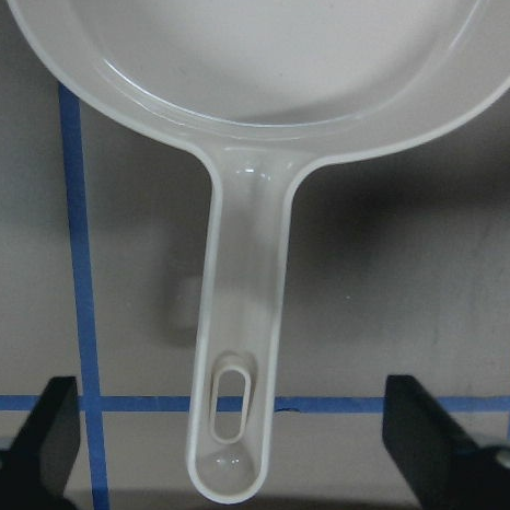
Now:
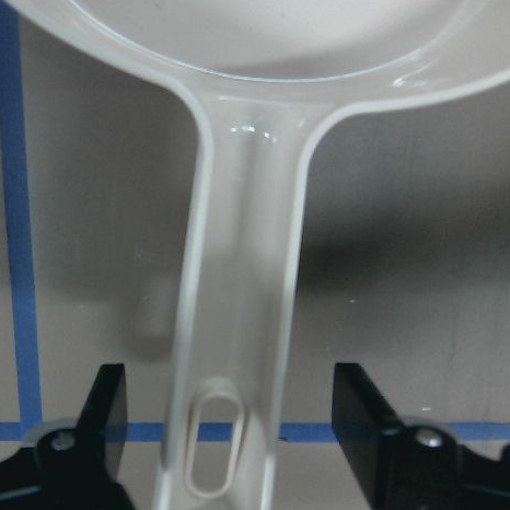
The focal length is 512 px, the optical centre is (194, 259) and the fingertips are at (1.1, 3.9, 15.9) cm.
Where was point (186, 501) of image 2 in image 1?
[211, 446]
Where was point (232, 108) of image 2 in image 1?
[236, 156]
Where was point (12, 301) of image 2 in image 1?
[75, 301]
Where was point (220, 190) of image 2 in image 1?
[229, 218]
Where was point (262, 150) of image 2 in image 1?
[259, 186]
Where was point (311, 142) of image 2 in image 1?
[295, 182]
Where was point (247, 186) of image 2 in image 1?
[250, 213]
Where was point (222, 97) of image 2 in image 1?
[228, 148]
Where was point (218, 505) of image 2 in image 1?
[234, 448]
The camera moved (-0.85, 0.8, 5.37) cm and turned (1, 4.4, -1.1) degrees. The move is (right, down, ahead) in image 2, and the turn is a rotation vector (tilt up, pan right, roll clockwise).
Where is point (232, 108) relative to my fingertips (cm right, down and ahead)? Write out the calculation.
In image 1: (236, 156)
Lens distortion: small
With the camera's turn undone = (236, 156) rotated by (-1, -4.4, 1.1) degrees = (198, 166)
Disparity in y = 166 - 108 = 58 px
Pixels from centre = 166 - 259 = -93 px
Depth = (focal length × move down - pixels from centre × move ahead) / disparity = (512 × 0.8 - (-93) × 5.37) / 58 = (409.6 - (-499.41)) / 58 = 909.01 / 58 = 15.7 cm
Right of the camera = (x - centre x) × depth / focal length = (232 - 194) × 15.7 / 512 = 1.2 cm
Down from the camera = (y - centre y) × depth / focal length = (108 - 259) × 15.7 / 512 = -4.6 cm
Offset = (right, down, depth) - fingertips = (1.2, -4.6, 15.7) - (1.1, 3.9, 15.9) = (0.1, -8.5, -0.2) cm
If I closed now, would that point be between the fingertips? no
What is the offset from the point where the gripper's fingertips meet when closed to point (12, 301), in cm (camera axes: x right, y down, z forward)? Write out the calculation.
In image 1: (75, 301)
Lens distortion: small
With the camera's turn undone = (75, 301) rotated by (-1, -4.4, 1.1) degrees = (32, 308)
Disparity in x = 32 - 12 = 20 px
Pixels from centre = 32 - 194 = -162 px
Depth = (focal length × move right - pixels from centre × move ahead) / disparity = (512 × (-0.85) - (-162) × 5.37) / 20 = (-435.2 - (-869.94)) / 20 = 434.74 / 20 = 21.7 cm
Right of the camera = (x - centre x) × depth / focal length = (12 - 194) × 21.7 / 512 = -7.7 cm
Down from the camera = (y - centre y) × depth / focal length = (301 - 259) × 21.7 / 512 = 1.8 cm
Offset = (right, down, depth) - fingertips = (-7.7, 1.8, 21.7) - (1.1, 3.9, 15.9) = (-8.8, -2.1, 5.8) cm
If I closed now, would that point be between the fingertips? no
